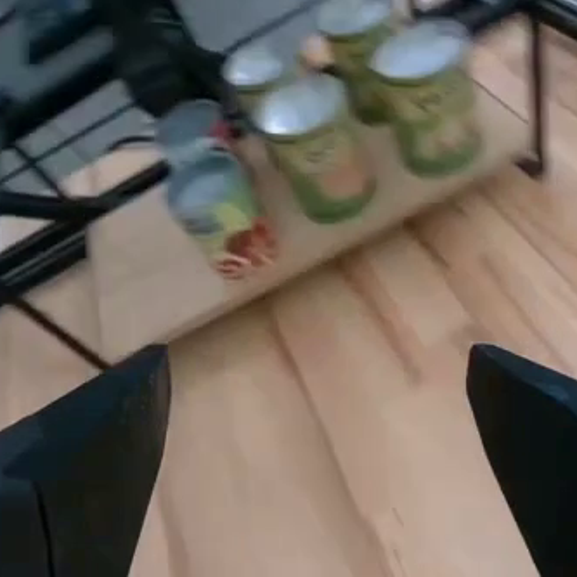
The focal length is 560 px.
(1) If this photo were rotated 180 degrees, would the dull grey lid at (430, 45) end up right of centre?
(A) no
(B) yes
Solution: A
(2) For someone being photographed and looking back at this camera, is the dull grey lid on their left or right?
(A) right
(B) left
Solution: B
